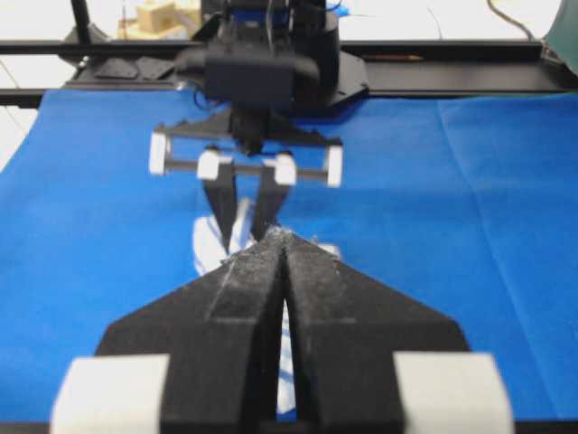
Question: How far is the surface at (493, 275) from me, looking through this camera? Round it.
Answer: About 21 inches.

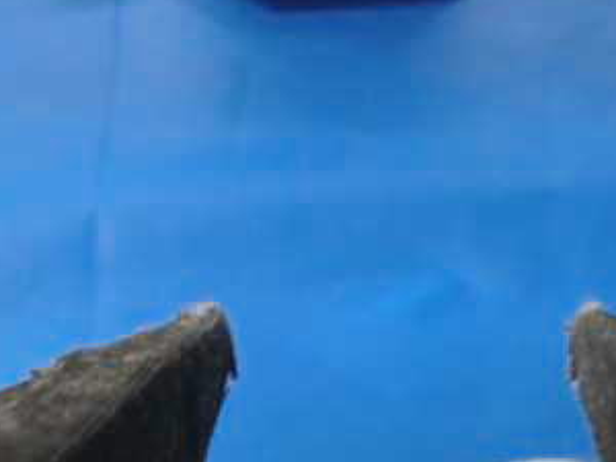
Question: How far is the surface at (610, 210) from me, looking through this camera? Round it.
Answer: About 22 inches.

